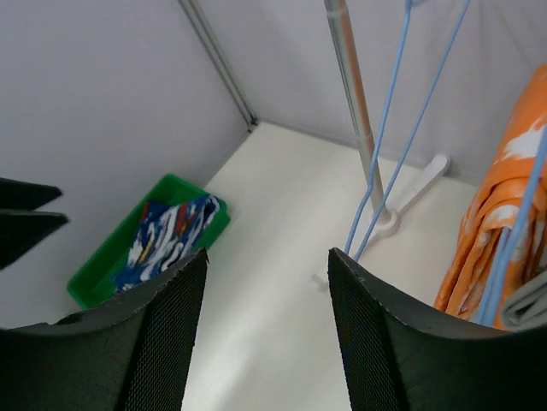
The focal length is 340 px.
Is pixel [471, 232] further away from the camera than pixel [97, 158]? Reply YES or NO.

NO

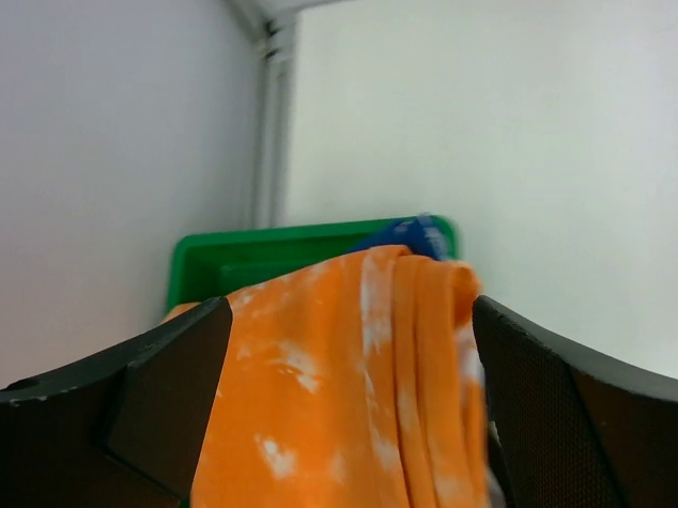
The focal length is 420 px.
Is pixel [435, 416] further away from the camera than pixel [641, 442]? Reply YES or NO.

YES

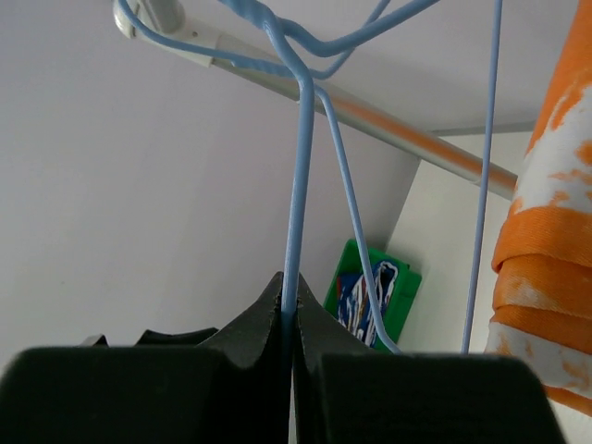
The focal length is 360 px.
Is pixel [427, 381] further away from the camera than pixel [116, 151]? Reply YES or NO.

NO

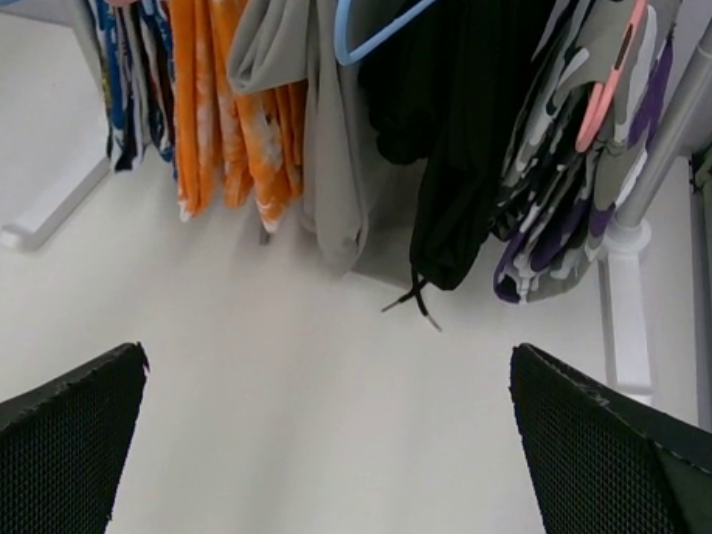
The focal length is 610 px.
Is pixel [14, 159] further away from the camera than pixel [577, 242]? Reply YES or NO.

YES

